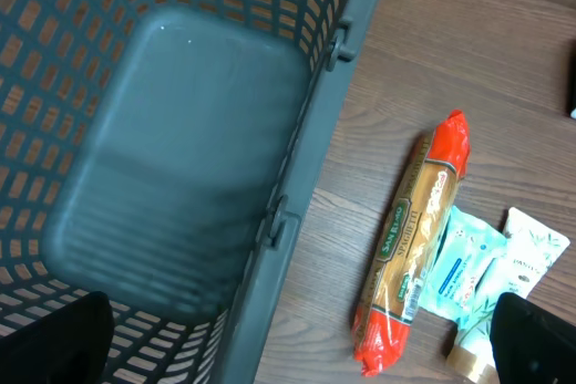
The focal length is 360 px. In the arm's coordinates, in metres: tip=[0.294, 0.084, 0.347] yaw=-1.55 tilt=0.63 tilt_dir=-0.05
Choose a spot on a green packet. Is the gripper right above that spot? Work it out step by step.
Green packet: at (473, 244)
Going straight down, the gripper lands at: (280, 264)
Gap right in the image ≈ 0.228 m
Gap up in the image ≈ 0.026 m
Image right, in the arm's axes = (cos(yaw), sin(yaw)) = (cos(-1.55), sin(-1.55)) = (0.021, -1.000)
Image up, in the arm's axes = (-sin(yaw), cos(yaw)) = (1.000, 0.021)
Move = gap right · image right + gap up · image up = 0.228 · (0.021, -1.000) + 0.026 · (1.000, 0.021) = (0.031, -0.227) m
Goal = tip + move = (0.294, 0.084) + (0.031, -0.227) = (0.325, -0.143) m
Length of the move = √(0.031² + (-0.227)²) = 0.229 m
Lined up (within 0.02 m)? 0.229 ≥ 0.02, so no
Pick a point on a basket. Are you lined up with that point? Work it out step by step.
Basket: at (143, 100)
Going straight down, the gripper lands at: (280, 264)
Gap right in the image ≈ -0.173 m
Gap up in the image ≈ 0.197 m
Image right, in the arm's axes = (cos(yaw), sin(yaw)) = (cos(-1.55), sin(-1.55)) = (0.021, -1.000)
Image up, in the arm's axes = (-sin(yaw), cos(yaw)) = (1.000, 0.021)
Move = gap right · image right + gap up · image up = -0.173 · (0.021, -1.000) + 0.197 · (1.000, 0.021) = (0.193, 0.177) m
Goal = tip + move = (0.294, 0.084) + (0.193, 0.177) = (0.487, 0.261) m
Length of the move = √(0.193² + 0.177²) = 0.262 m
Lined up (within 0.02 m)? 0.262 ≥ 0.02, so no
